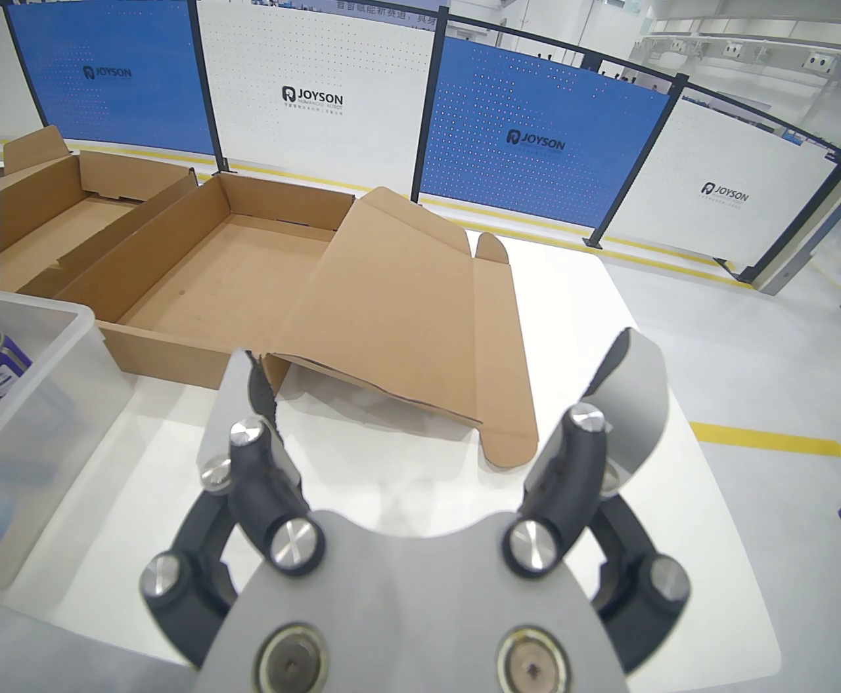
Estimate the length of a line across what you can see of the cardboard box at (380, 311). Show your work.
Physical size ~ 48.1 cm
Endpoints: (119, 244), (523, 348)
Size in pixels = sqrt((523 - 119)**2 + (348 - 244)**2) = 417 px
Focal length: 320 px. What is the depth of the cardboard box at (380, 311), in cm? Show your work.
Depth = focal length * physical size / size in pixels = 320 * 48.1 / 417 = 36.9 cm
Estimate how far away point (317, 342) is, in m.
0.276
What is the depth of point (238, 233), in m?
0.468
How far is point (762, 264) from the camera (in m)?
2.399
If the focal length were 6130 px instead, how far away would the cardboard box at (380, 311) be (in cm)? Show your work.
Depth = focal length * physical size / size in pixels = 6130 * 48.1 / 417 = 707.1 cm
